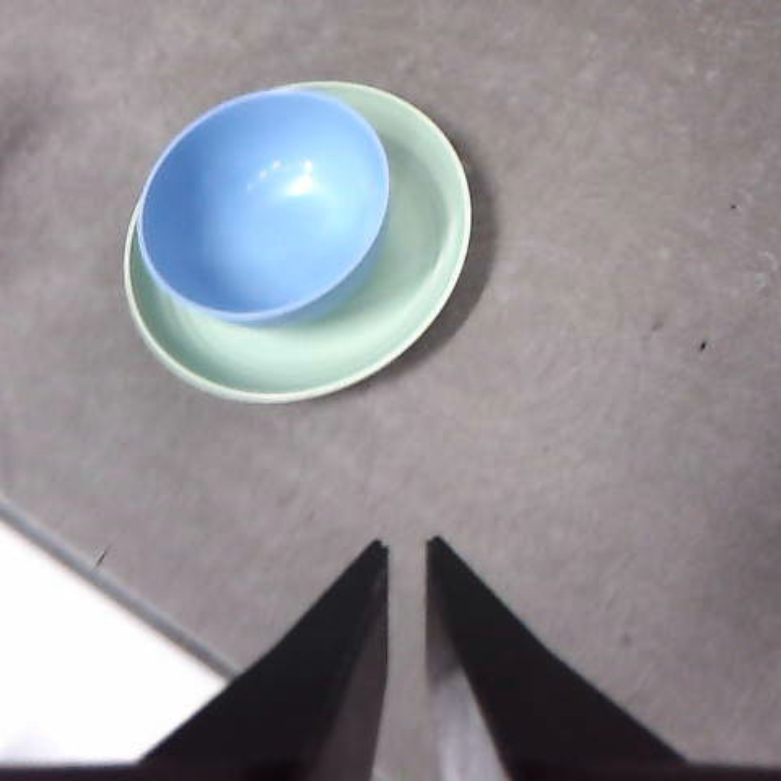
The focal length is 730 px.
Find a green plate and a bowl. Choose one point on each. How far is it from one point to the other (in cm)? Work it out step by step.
Green plate: at (290, 362), depth ≈ 40.5 cm
Bowl: at (266, 196), depth ≈ 43.3 cm
Difference in the image plane ≈ 10.1 cm
Depth difference = 43.3 − 40.5 = 2.8 cm
Distance = √(difference in the image plane² + depth difference²) = √(10.1² + 2.8²) = 10.5 cm
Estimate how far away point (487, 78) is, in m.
0.455
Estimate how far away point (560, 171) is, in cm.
42.4
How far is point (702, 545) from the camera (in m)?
0.345
